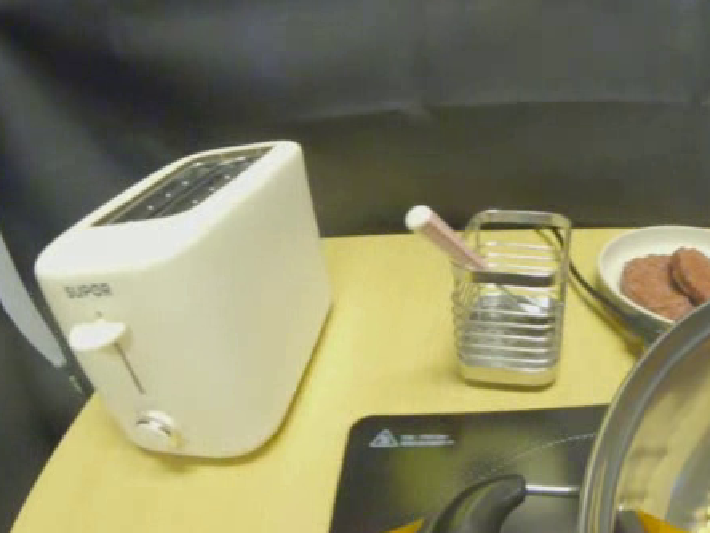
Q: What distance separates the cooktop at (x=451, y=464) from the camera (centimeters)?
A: Roughly 24 cm from the viewpoint.
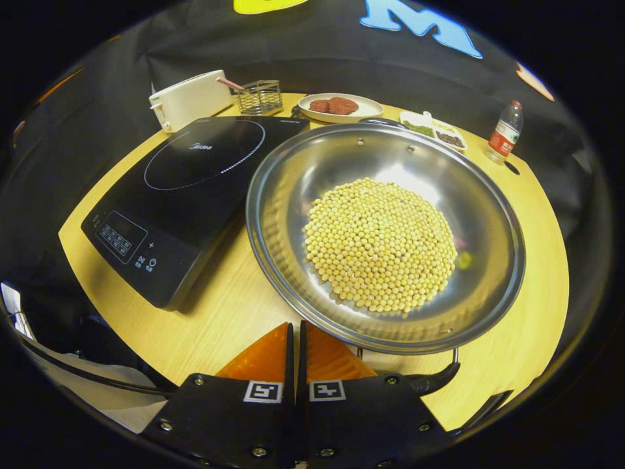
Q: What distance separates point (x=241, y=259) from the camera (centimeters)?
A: Roughly 21 cm from the viewpoint.
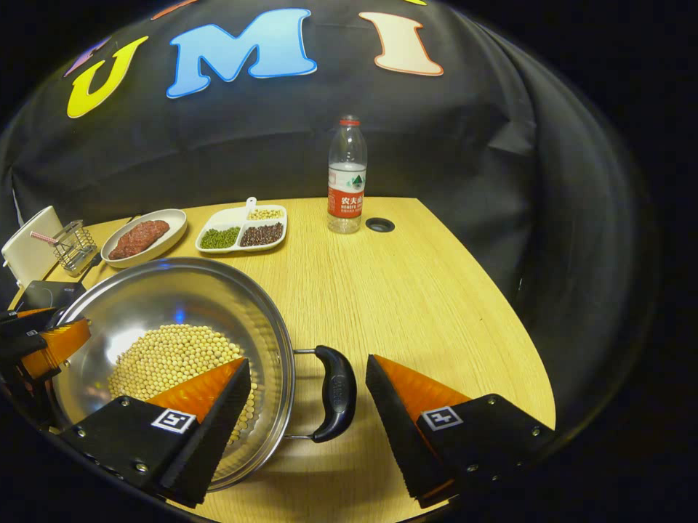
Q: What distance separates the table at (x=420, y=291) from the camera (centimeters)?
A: Roughly 29 cm from the viewpoint.
